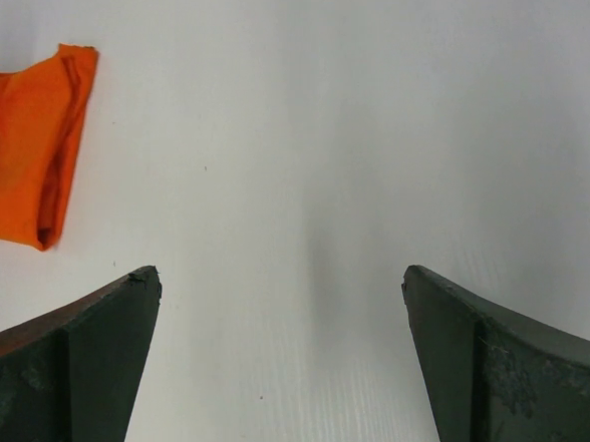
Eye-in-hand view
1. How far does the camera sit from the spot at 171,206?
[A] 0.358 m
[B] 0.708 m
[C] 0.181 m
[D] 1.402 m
A
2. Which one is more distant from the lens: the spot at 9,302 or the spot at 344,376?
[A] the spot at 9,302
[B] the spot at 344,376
A
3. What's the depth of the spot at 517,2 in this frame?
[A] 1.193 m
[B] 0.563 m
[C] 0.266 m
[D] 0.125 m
C
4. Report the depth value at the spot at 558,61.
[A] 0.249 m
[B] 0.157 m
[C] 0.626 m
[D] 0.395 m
A
